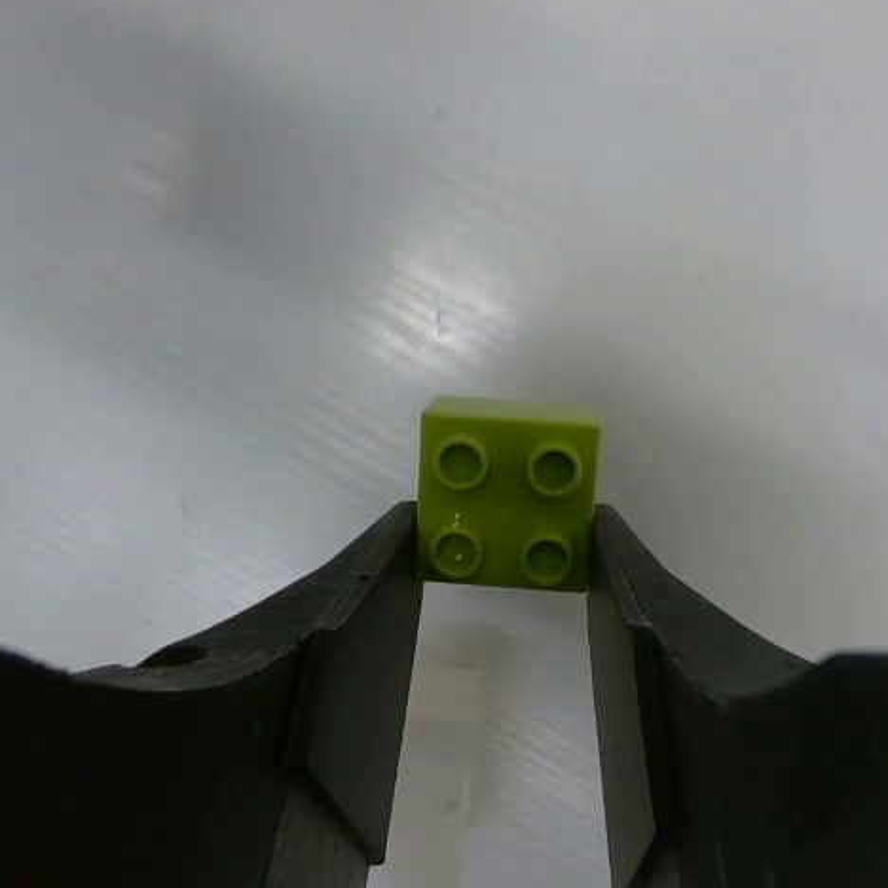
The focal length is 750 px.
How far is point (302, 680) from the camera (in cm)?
7.3
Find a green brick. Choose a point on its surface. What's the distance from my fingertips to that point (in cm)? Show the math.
Where the fingertips would meet: pixel (503, 523), depth ≈ 14.9 cm
Green brick: pixel (511, 492), depth ≈ 13.2 cm
Ahead = object depth − fingertip depth = 13.2 − 14.9 = -1.7 cm
Right of the fingertips ≈ 0.2 cm
Down from the fingertips ≈ -0.8 cm
Straight-line distance = √(ahead² + right² + down²) = √((-1.7)² + 0.2² + (-0.8)²) = 1.9 cm
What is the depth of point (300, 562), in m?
0.190
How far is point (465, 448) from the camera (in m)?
0.131
